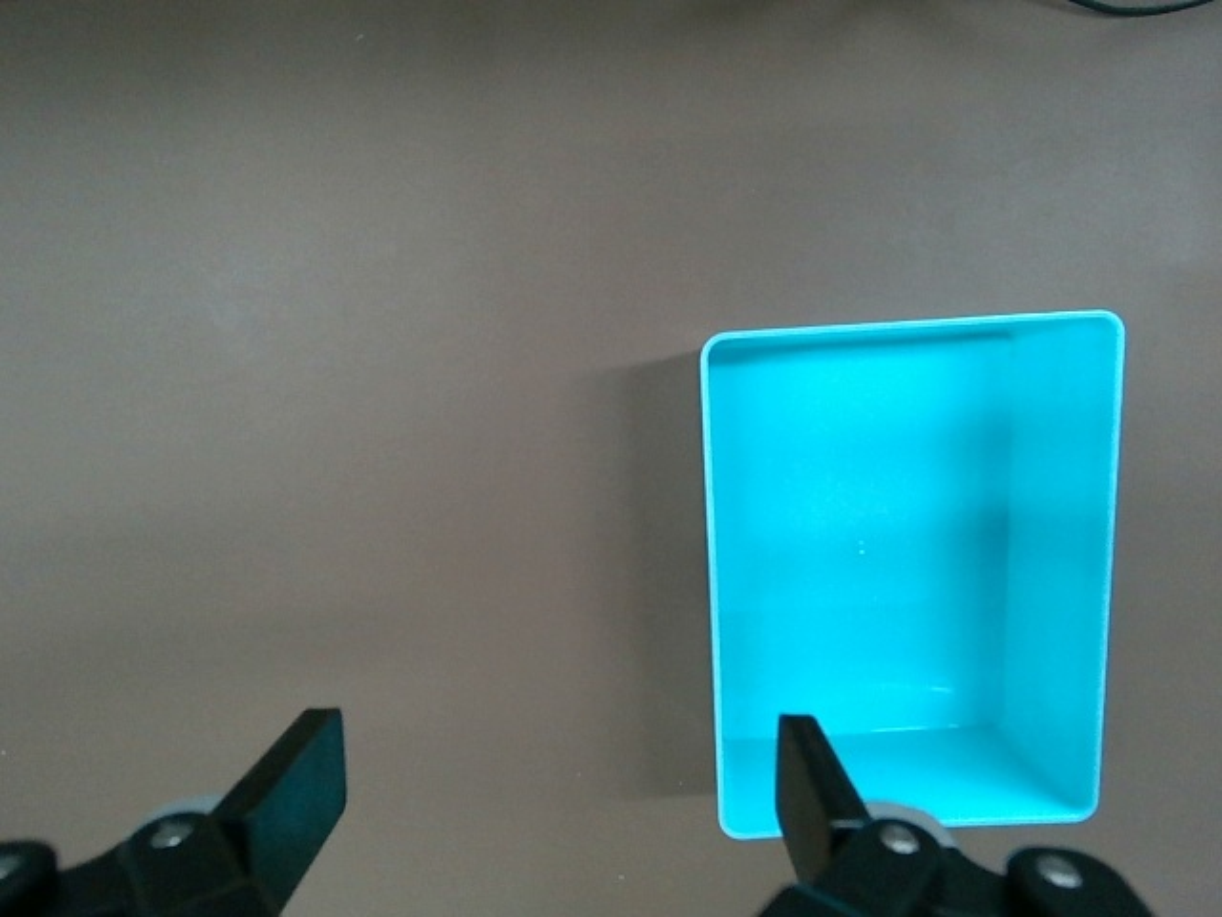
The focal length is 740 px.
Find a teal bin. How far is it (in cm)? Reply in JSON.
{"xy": [909, 476], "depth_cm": 52.8}
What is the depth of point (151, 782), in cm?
57.6
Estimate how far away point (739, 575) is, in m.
0.542
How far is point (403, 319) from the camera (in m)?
0.519
